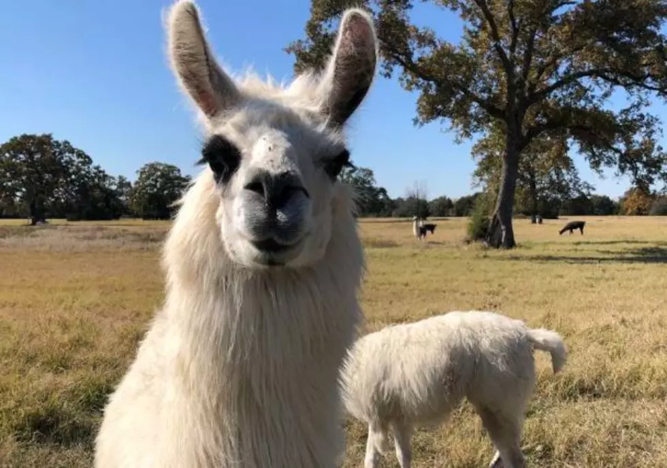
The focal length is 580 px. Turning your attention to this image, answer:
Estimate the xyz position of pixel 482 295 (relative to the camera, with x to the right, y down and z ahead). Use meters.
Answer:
(2.91, 1.20, 11.30)

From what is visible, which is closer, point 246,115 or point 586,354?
point 246,115

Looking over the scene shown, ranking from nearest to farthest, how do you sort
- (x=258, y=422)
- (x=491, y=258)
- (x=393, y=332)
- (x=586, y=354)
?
1. (x=258, y=422)
2. (x=393, y=332)
3. (x=586, y=354)
4. (x=491, y=258)

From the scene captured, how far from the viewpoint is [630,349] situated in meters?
6.50

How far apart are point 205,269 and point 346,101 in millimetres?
865

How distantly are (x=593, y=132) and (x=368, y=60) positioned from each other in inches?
931

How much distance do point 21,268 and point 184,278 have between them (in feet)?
52.6

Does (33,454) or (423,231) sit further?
(423,231)

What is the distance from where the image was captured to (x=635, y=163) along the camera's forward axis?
2306 cm

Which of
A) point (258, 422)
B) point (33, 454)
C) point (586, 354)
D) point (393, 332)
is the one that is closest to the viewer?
point (258, 422)

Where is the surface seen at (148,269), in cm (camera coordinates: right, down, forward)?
(-511, 98, 1594)

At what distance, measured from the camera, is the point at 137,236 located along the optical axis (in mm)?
27141

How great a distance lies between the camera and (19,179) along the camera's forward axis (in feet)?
190

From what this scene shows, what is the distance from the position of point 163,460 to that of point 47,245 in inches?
964

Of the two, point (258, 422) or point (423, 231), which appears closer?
point (258, 422)

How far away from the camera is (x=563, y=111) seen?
23625 millimetres

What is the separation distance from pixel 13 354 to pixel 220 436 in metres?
5.13

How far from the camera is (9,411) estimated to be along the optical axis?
4.48 metres

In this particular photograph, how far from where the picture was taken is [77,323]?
7.81 meters

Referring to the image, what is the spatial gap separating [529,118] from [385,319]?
19238 millimetres

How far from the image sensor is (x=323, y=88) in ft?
7.46

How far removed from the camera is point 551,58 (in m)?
22.9

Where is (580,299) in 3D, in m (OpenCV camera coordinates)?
(4.60, 1.22, 10.75)
